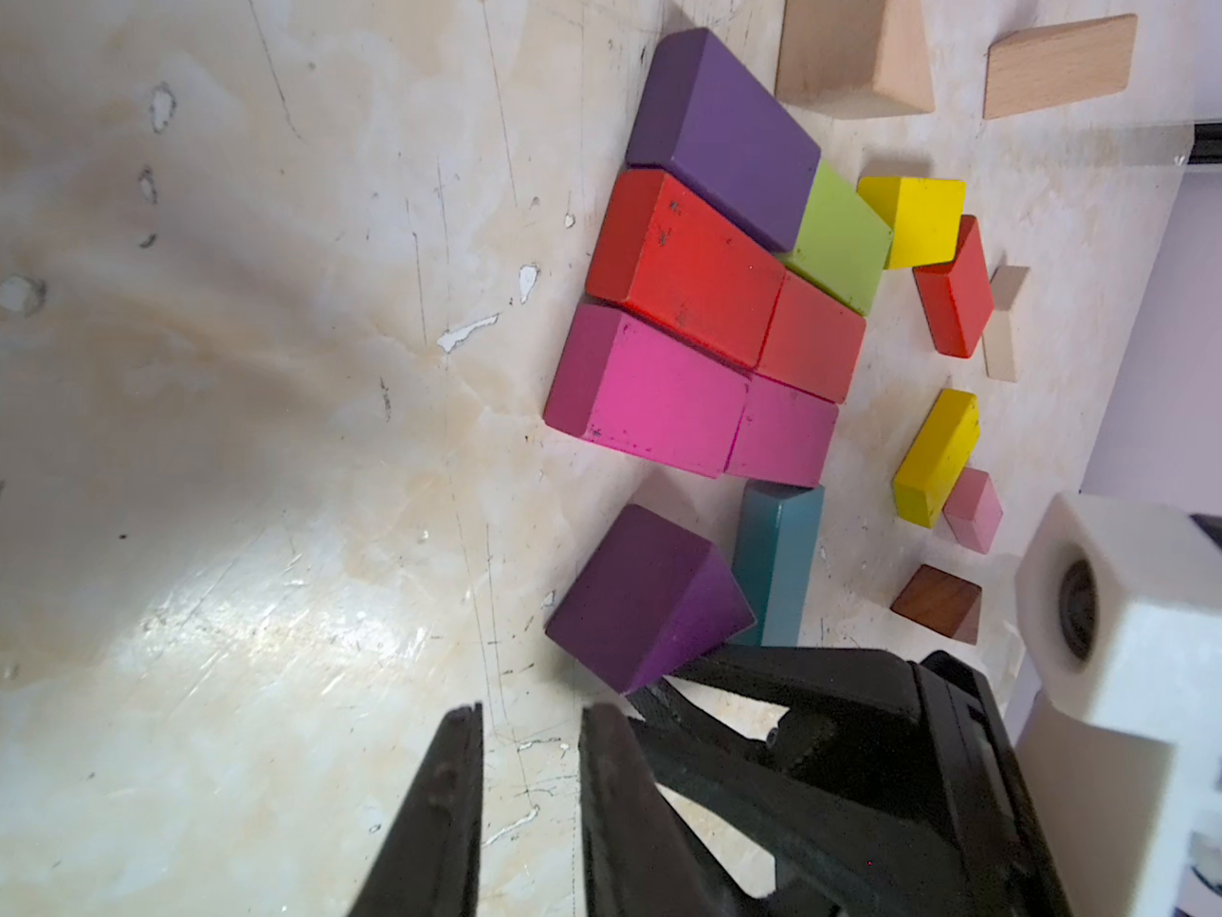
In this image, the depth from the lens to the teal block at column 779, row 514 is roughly 21 cm.
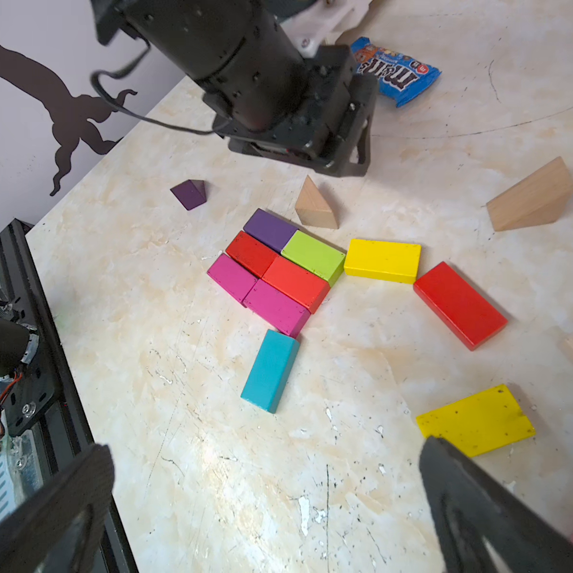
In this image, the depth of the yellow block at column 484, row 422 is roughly 21 cm.
